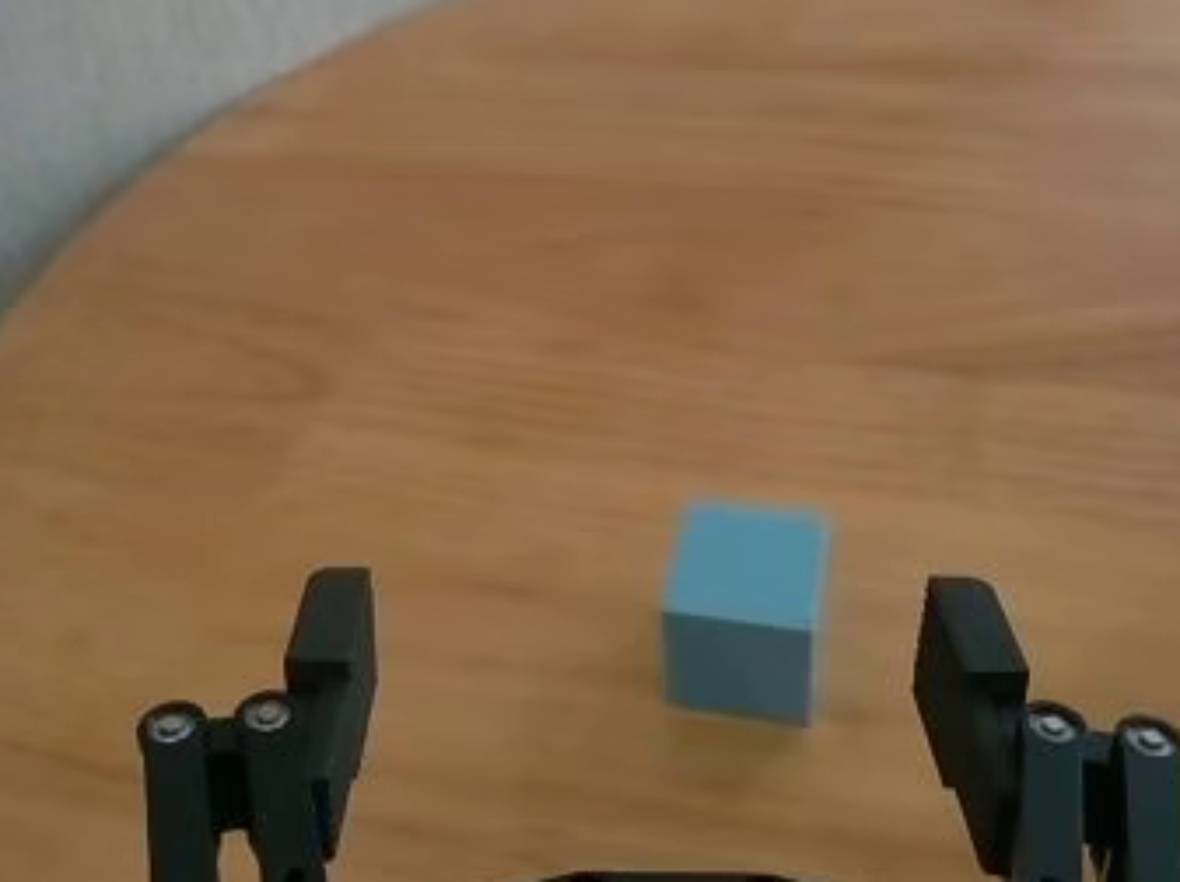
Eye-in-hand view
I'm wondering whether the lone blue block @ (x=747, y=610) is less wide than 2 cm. no
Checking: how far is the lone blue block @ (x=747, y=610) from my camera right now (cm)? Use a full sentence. Along the camera's viewing axis, the lone blue block @ (x=747, y=610) is 26.3 cm out.
